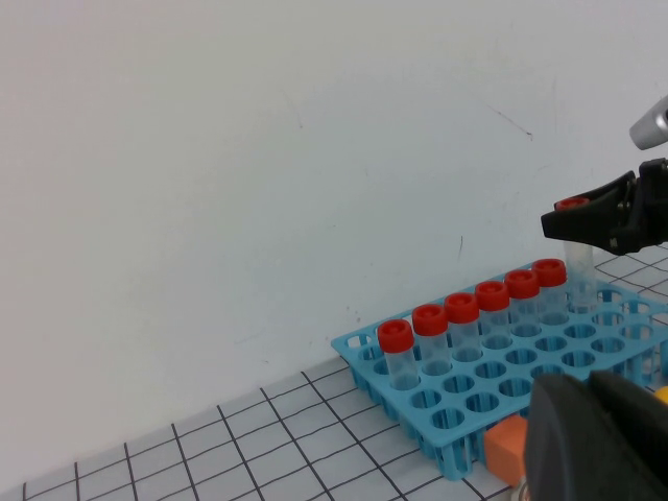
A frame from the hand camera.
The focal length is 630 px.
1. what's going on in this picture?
a black gripper is holding a red-capped tube at a blue rack with a row of similar tubes, on a white surface with black grid lines.
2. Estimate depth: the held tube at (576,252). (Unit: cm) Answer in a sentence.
The distance between the camera and the held tube at (576,252) comes out to 58.9 centimetres.
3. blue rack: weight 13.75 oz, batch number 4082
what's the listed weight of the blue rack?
13.75 oz
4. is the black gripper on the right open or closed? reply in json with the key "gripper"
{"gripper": "closed"}
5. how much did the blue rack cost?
can't tell from the photo
